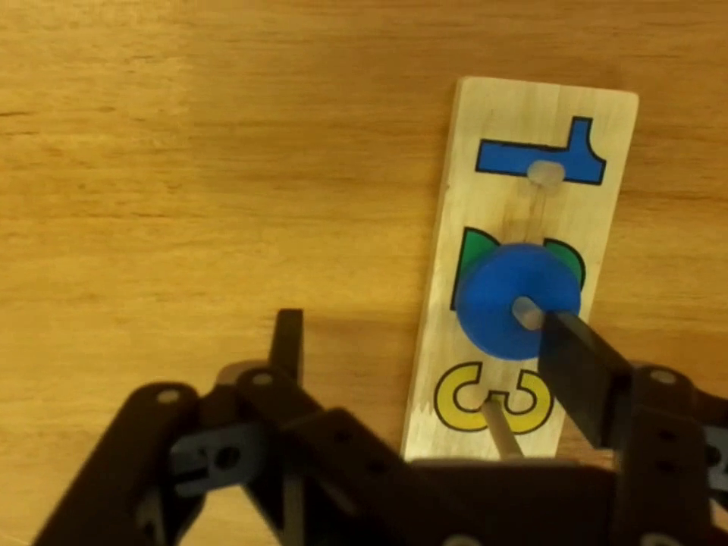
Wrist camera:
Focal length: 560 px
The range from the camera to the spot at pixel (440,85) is 7.1 inches.
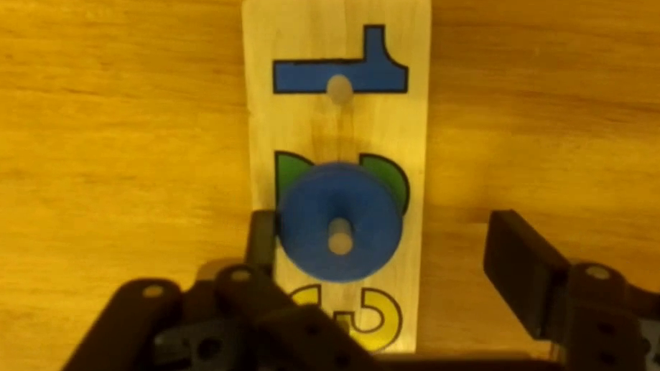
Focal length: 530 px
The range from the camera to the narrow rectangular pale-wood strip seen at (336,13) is 6.3 inches.
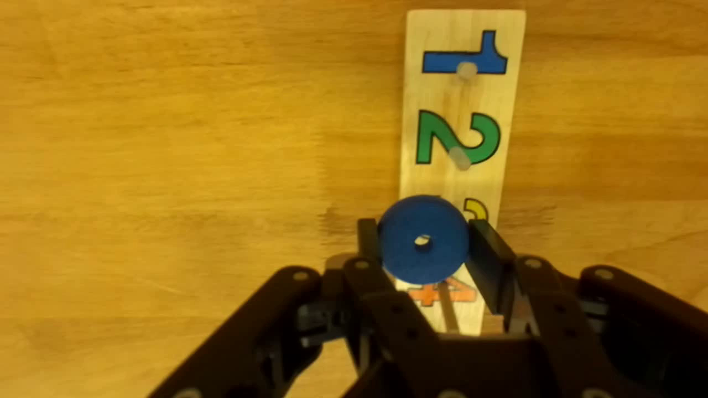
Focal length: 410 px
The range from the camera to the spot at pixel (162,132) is 8.8 inches.
